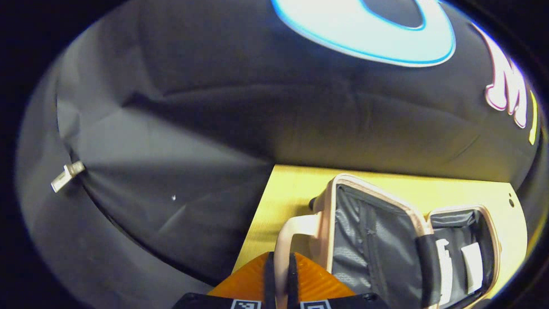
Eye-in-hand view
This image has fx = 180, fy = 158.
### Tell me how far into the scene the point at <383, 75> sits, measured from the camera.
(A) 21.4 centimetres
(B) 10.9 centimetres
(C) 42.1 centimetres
(A)

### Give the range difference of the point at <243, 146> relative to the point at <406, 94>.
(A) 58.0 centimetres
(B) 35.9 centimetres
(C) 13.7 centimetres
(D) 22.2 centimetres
(D)

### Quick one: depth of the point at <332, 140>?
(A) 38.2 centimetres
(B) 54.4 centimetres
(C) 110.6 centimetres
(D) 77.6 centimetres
(A)

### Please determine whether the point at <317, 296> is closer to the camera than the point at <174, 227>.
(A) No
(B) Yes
(B)

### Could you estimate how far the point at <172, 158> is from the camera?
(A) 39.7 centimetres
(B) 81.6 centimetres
(A)

